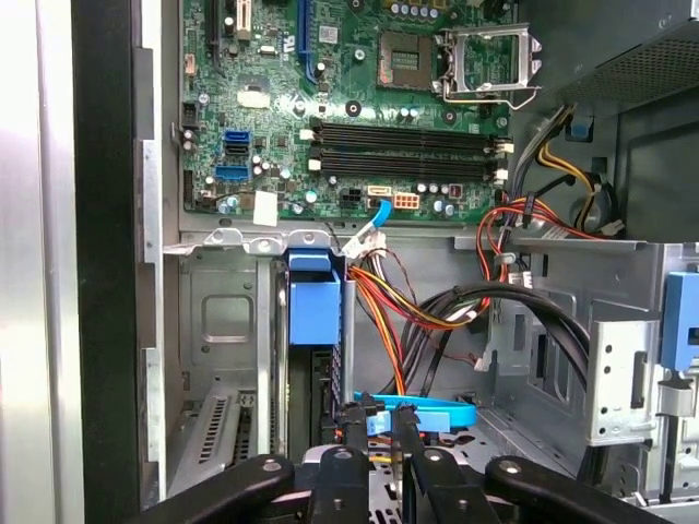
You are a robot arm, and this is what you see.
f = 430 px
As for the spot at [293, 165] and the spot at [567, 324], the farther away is the spot at [293, 165].
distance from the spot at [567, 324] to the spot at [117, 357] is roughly 23.9cm
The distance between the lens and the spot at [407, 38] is 33.1cm.
